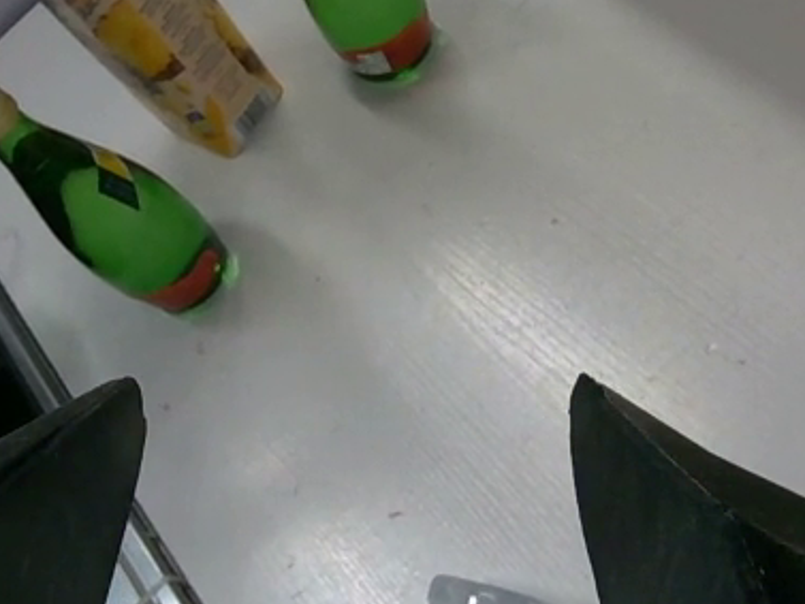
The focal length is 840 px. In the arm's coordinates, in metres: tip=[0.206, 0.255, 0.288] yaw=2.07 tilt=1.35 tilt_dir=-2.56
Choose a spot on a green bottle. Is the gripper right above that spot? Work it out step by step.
Green bottle: pixel (105, 208)
Going straight down, the gripper lands at: (593, 588)
Gap right in the picture ≈ -0.216 m
Gap up in the picture ≈ 0.185 m
Picture right, in the arm's axes = (cos(yaw), sin(yaw)) = (cos(2.07), sin(2.07)) = (-0.479, 0.878)
Picture up, in the arm's axes = (-sin(yaw), cos(yaw)) = (-0.878, -0.479)
Move = gap right · picture right + gap up · picture up = -0.216 · (-0.479, 0.878) + 0.185 · (-0.878, -0.479) = (-0.059, -0.278) m
Goal = tip + move = (0.206, 0.255) + (-0.059, -0.278) = (0.147, -0.023) m
Distance to move = √((-0.059)² + (-0.278)²) = 0.284 m
Lined up (within 0.02 m)? 0.284 ≥ 0.02, so no
